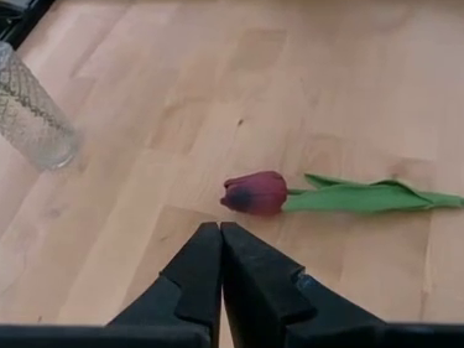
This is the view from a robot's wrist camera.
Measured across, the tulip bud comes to 1.1 inches.
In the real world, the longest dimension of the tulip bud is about 1.7 inches.
